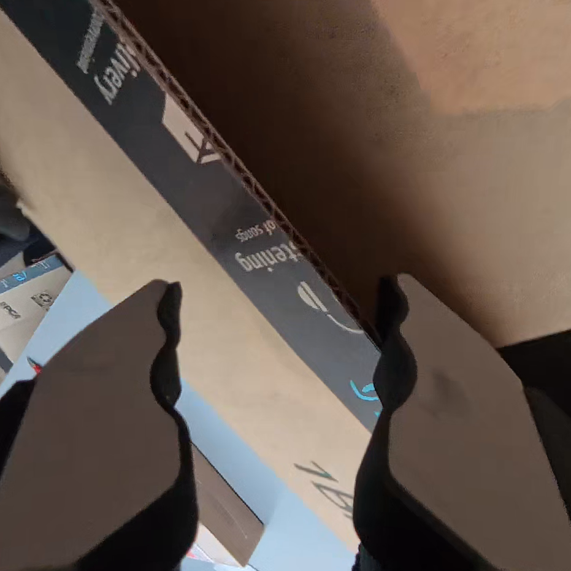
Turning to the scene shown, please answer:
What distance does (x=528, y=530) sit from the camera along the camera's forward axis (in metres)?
0.065

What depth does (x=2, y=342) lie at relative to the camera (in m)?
1.046

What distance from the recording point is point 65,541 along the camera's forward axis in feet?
0.203

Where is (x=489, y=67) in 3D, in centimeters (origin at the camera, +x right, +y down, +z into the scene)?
(4.6, -4.9, 11.7)

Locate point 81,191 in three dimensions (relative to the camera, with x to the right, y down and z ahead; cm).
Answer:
(-7.8, -3.5, 19.2)

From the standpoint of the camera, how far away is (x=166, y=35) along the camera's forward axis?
0.157 metres

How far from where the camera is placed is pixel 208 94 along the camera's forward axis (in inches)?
6.04

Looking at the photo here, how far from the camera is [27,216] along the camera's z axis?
0.248 meters

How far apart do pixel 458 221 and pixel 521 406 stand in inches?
2.29

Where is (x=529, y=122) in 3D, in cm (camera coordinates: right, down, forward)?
(5.4, -3.5, 11.2)

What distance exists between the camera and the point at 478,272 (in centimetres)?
13.6

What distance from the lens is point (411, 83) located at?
128mm

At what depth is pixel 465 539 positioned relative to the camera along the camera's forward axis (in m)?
0.063

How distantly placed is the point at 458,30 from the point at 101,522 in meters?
0.126
